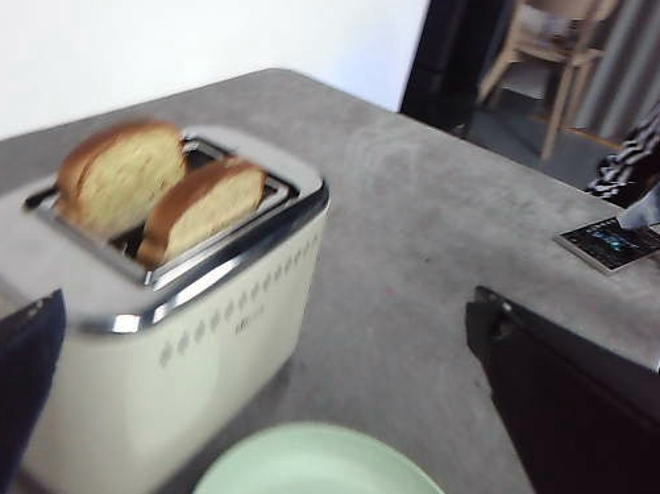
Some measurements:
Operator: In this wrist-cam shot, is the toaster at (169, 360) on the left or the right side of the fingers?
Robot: left
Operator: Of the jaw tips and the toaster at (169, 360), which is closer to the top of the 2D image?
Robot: the jaw tips
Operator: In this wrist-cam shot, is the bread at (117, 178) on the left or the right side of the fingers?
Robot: left
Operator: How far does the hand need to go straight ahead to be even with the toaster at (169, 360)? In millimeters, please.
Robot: 179 millimeters
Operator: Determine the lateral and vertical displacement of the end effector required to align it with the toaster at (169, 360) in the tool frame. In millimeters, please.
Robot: 59 millimeters to the left, 147 millimeters down
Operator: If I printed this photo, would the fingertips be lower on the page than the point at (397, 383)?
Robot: no
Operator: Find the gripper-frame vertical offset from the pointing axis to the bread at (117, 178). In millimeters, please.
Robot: 64 millimeters down
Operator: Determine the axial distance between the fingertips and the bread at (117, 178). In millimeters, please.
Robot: 267 millimeters
